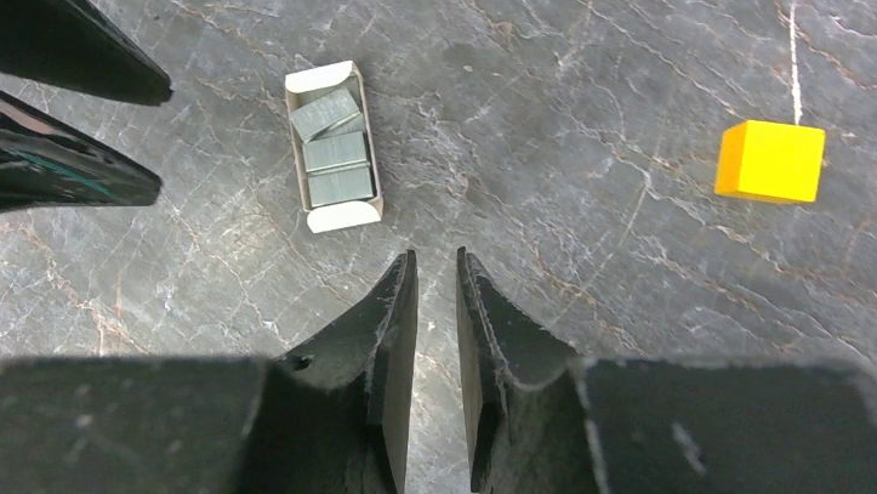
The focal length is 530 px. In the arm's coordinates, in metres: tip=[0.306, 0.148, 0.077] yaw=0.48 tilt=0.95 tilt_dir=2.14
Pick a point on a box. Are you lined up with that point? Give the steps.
Box: pixel (309, 84)
Going straight down, the gripper lands at: (458, 254)
Offset right in the picture ≈ -0.059 m
Offset up in the picture ≈ 0.069 m
Picture right, in the arm's axes = (cos(yaw), sin(yaw)) = (cos(0.48), sin(0.48)) = (0.887, 0.462)
Picture up, in the arm's axes = (-sin(yaw), cos(yaw)) = (-0.462, 0.887)
Move = offset right × picture right + offset up × picture up = -0.059 × (0.887, 0.462) + 0.069 × (-0.462, 0.887) = (-0.084, 0.034) m
New position = tip + move = (0.306, 0.148) + (-0.084, 0.034) = (0.222, 0.182) m
Length of the move = √((-0.084)² + 0.034²) = 0.091 m
Lined up (within 0.02 m)? 0.091 ≥ 0.02, so no
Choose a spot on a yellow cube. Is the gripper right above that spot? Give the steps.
Yellow cube: pixel (770, 154)
Going straight down, the gripper lands at: (458, 254)
Offset right in the picture ≈ 0.110 m
Offset up in the picture ≈ 0.035 m
Picture right, in the arm's axes = (cos(yaw), sin(yaw)) = (cos(0.48), sin(0.48)) = (0.887, 0.462)
Picture up, in the arm's axes = (-sin(yaw), cos(yaw)) = (-0.462, 0.887)
Move = offset right × picture right + offset up × picture up = 0.110 × (0.887, 0.462) + 0.035 × (-0.462, 0.887) = (0.081, 0.082) m
New position = tip + move = (0.306, 0.148) + (0.081, 0.082) = (0.387, 0.230) m
Length of the move = √(0.081² + 0.082²) = 0.115 m
Lined up (within 0.02 m)? 0.115 ≥ 0.02, so no
